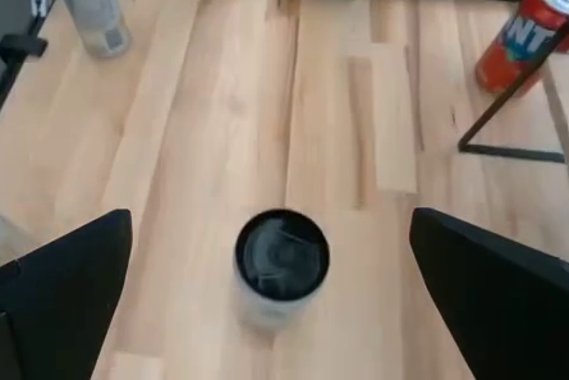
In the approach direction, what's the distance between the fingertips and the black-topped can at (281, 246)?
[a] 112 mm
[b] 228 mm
[a]
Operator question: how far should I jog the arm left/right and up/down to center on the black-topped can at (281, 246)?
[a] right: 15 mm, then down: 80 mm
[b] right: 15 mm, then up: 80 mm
[a]
